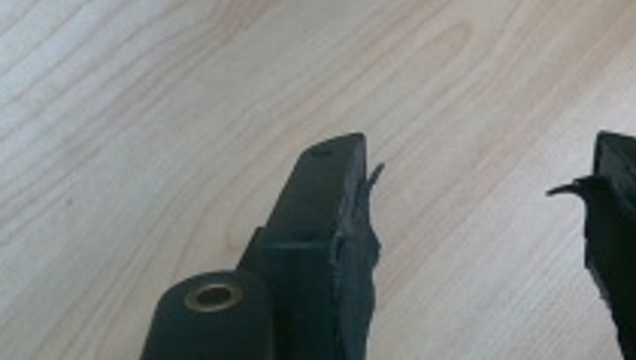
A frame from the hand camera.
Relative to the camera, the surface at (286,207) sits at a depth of 9 cm.
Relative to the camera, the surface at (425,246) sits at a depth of 20 cm.
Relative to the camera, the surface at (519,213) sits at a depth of 21 cm.
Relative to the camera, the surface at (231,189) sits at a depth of 20 cm.
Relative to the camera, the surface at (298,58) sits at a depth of 21 cm.
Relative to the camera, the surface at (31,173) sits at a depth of 20 cm.
